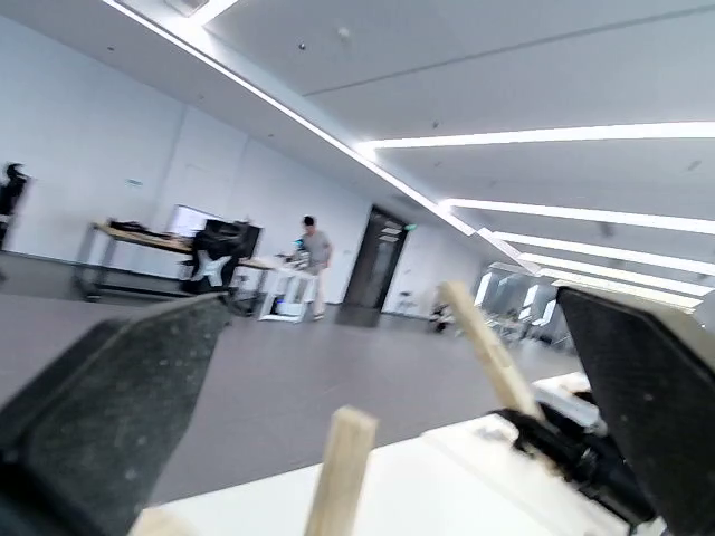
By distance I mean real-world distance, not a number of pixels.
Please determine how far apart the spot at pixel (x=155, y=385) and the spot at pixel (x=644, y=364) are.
3.7 inches
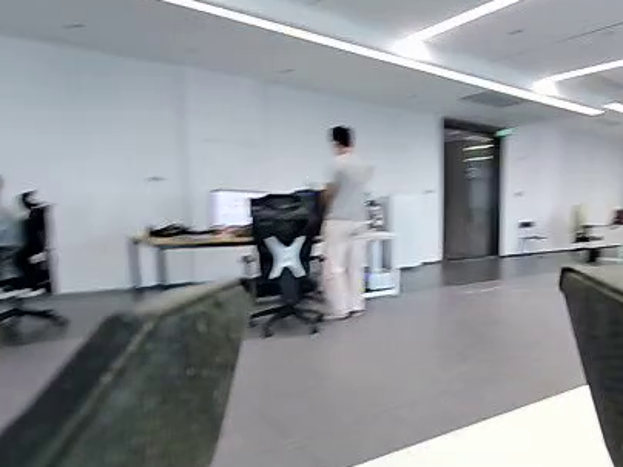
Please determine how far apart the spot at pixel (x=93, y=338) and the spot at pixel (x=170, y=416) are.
0.6 inches
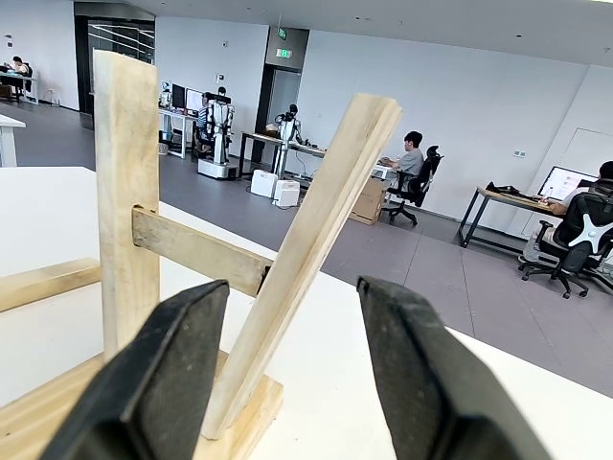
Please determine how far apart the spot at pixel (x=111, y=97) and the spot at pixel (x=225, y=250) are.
3.8 inches
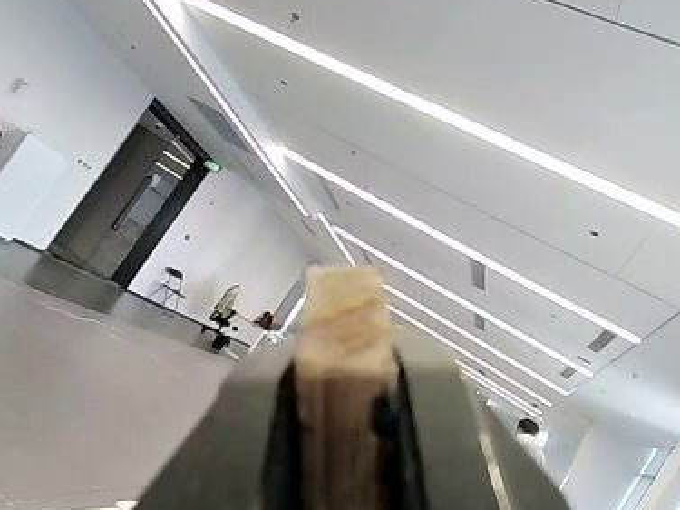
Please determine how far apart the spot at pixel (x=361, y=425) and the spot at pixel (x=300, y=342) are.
0.6 inches
